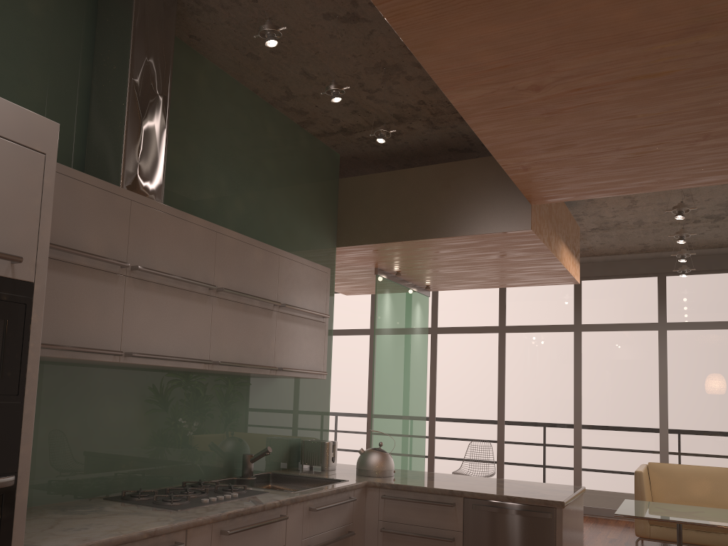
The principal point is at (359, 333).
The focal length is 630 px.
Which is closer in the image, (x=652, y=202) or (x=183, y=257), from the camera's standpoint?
(x=183, y=257)

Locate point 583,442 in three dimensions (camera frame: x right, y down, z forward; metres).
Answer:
(2.92, 1.42, 8.20)

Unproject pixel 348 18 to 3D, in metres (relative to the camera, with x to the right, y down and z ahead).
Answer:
(-0.06, -1.66, 3.30)

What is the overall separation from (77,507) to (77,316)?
869 mm

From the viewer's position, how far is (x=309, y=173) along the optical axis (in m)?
4.74

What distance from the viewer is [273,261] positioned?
3655 mm

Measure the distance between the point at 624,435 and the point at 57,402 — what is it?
706cm

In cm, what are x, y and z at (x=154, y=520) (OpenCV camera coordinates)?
(-82, 75, 252)

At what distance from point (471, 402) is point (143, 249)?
681cm

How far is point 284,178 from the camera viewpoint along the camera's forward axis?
175 inches

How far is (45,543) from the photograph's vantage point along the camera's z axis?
6.86ft

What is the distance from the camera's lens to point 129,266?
265cm

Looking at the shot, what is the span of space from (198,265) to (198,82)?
1.28m

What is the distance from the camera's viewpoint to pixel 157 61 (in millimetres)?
3002

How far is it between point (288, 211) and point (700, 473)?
5.06m

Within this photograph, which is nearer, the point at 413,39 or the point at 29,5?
the point at 413,39

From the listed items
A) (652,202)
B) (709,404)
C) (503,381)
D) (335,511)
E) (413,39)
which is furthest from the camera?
(503,381)

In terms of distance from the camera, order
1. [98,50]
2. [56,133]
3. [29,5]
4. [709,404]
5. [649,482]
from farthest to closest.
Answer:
[709,404] > [649,482] > [98,50] > [29,5] > [56,133]

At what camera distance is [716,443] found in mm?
7501

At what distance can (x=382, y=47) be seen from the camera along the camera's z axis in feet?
11.7

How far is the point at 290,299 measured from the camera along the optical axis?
12.5 ft

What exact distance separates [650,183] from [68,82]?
130 inches

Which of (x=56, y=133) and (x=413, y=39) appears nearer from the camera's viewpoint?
(x=56, y=133)
